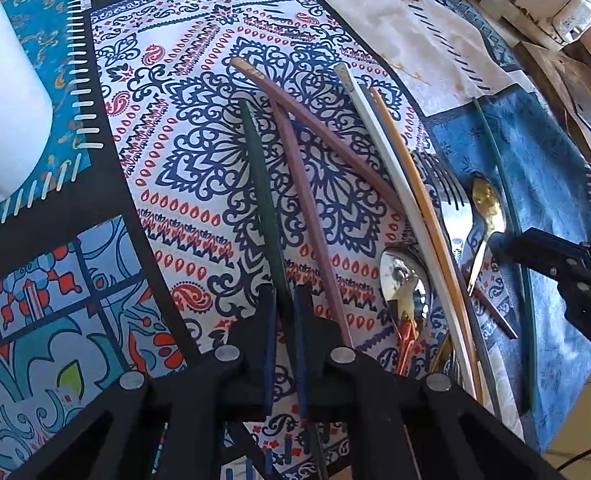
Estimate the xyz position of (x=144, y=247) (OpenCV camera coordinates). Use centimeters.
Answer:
(-6.5, 0.4, 12.1)

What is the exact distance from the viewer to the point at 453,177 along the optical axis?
15.7 cm

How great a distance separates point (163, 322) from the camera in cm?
11.6

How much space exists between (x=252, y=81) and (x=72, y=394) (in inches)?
7.21

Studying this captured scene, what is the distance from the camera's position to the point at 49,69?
0.126 meters

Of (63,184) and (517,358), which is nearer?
(63,184)

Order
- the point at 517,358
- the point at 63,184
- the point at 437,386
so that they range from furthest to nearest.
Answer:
the point at 517,358, the point at 63,184, the point at 437,386

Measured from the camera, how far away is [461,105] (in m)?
0.184

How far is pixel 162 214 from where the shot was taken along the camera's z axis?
12.6 centimetres

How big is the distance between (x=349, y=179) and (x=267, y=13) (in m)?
0.134

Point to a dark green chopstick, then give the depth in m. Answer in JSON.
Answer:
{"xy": [259, 176], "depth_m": 0.137}

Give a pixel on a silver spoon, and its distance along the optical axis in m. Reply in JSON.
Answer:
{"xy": [404, 276], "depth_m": 0.140}

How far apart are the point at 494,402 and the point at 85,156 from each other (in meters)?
0.259

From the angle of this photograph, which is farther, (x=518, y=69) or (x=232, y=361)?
(x=518, y=69)

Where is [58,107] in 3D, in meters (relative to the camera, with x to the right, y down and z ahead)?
(-0.134, -0.072, 0.123)

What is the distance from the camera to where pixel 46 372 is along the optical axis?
96 mm

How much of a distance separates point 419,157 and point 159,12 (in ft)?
0.636

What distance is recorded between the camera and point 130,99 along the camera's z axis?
0.134m

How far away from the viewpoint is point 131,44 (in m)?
0.141
